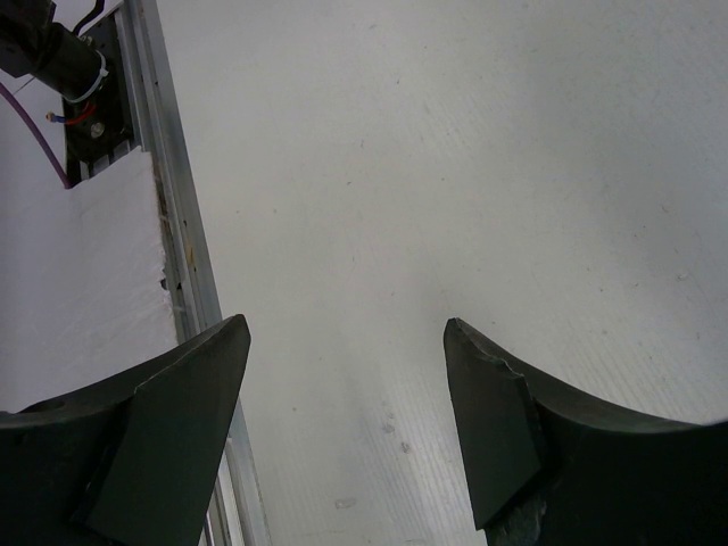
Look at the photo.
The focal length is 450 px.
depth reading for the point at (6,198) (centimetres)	53.1
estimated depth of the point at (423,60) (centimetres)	34.1
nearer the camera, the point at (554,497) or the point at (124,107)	point at (554,497)
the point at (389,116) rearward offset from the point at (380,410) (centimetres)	6.1
